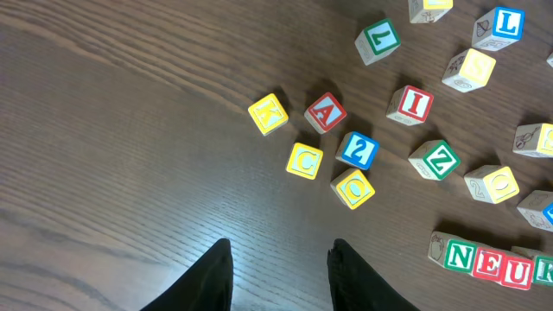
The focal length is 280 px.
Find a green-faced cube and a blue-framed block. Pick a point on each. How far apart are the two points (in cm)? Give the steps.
Green-faced cube: at (377, 42), depth ~ 27.6 cm
Blue-framed block: at (350, 155), depth ~ 27.5 cm
Difference in the image plane ~ 11.5 cm
Depth difference = 27.6 - 27.5 = 0.1 cm
Total distance = sqrt(difference in the image plane**2 + depth difference**2) = sqrt(11.5**2 + 0.1**2) = 11.5 cm
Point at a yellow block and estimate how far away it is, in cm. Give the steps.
Pixel: (268, 112)
Opposite edges: (259, 100), (277, 128)
Span in pixels = sqrt((277 - 259)**2 + (128 - 100)**2) = 33 px
Physical span ~ 3.2 cm
Depth = focal length * physical span / span in pixels = 280 * 3.2 / 33 = 27.2 cm
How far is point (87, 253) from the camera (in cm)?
30.0
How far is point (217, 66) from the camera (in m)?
0.303
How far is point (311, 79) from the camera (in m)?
0.305
